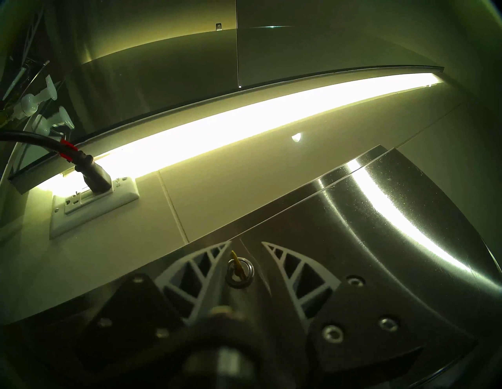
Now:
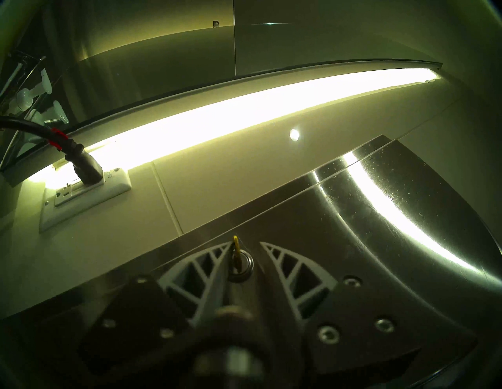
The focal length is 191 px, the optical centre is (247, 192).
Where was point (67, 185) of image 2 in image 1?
[77, 193]
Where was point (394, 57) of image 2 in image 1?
[396, 63]
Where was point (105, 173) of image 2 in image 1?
[114, 182]
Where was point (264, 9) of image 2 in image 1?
[267, 13]
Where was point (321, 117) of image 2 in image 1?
[323, 125]
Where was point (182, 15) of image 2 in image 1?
[185, 19]
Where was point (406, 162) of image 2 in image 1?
[406, 170]
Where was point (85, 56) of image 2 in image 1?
[89, 59]
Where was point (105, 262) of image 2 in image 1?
[115, 269]
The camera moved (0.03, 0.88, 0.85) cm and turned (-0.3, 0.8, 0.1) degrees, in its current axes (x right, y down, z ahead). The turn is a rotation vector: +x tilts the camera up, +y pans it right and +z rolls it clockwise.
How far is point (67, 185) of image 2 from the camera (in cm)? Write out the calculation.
In image 1: (77, 193)
Lens distortion: too large to triangulate
Depth by eye ~ 19.7 cm
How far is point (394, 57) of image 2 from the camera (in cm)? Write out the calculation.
In image 1: (396, 63)
Lens distortion: too large to triangulate
Depth by eye ~ 41.3 cm
